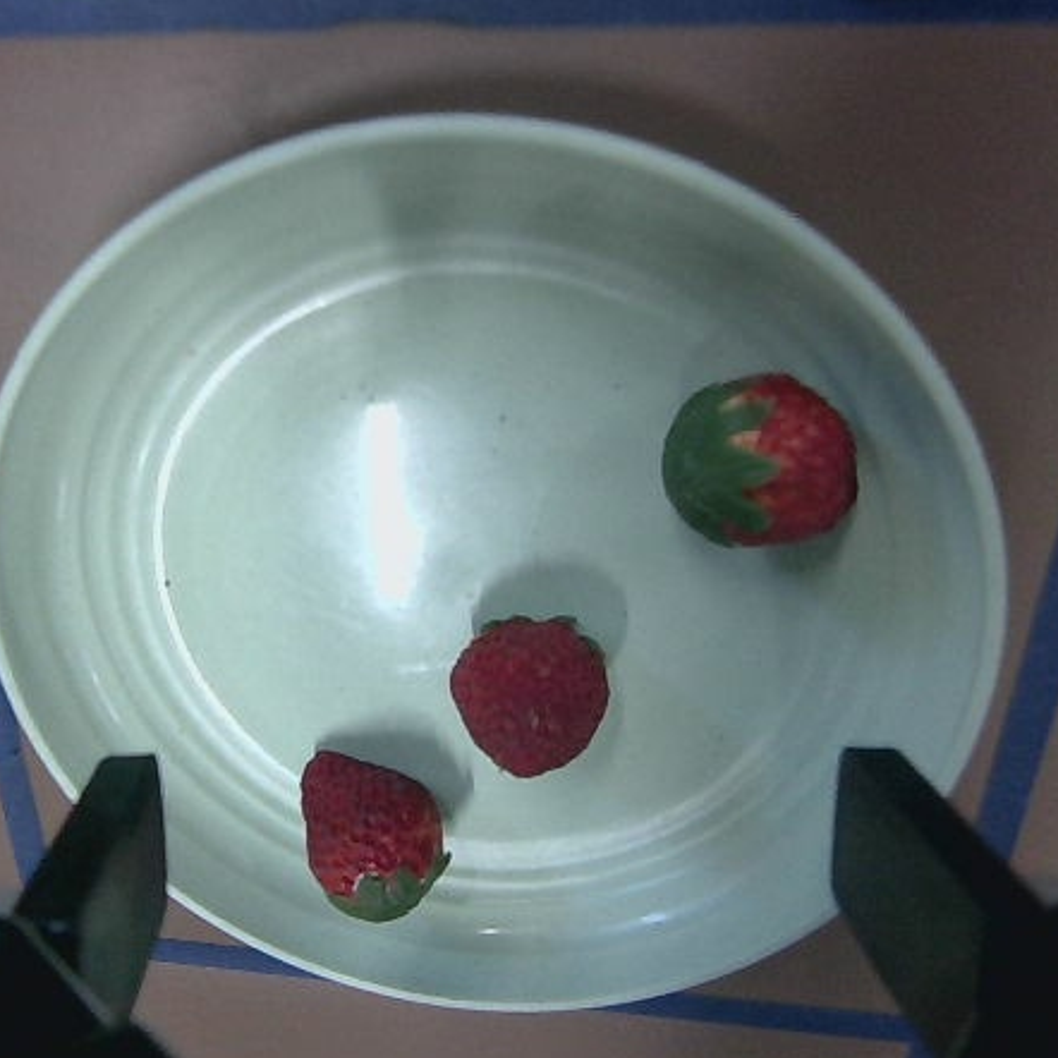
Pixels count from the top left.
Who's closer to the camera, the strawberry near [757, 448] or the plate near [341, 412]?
the strawberry
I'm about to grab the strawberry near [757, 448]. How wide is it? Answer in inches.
~1.3 inches
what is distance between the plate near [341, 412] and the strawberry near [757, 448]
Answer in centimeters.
~7.8 centimeters
